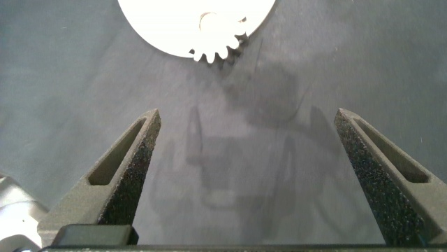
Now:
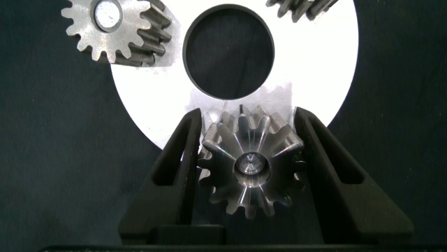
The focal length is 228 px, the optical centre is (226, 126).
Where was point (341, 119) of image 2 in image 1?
[279, 12]
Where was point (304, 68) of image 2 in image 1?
out of view
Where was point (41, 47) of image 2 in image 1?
out of view
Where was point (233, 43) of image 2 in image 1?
out of view
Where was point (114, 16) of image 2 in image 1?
out of view
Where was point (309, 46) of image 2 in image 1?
out of view
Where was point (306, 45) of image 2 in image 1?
out of view
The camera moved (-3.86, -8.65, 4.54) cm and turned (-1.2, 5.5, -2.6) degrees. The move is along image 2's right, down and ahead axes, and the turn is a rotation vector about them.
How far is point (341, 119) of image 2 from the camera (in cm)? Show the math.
Same point in image 1: (279, 12)
Lens distortion: small
Without the rotation = (279, 12) rotated by (1.2, -5.5, 2.6) degrees = (262, 10)
Parallax in y = 10 - 119 = -109 px
Pixels from centre = 10 - 126 = -116 px
Depth = (focal length * move down - pixels from centre * move ahead) / parallax = (228 * (-8.65) - (-116) * 4.54) / (-109) = (-1972.2 - (-526.64)) / (-109) = -1445.56 / (-109) = 13.3 cm
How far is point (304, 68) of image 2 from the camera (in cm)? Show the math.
Same point in image 1: out of view, so can't triangulate
Depth by eye ≈ 12.2 cm
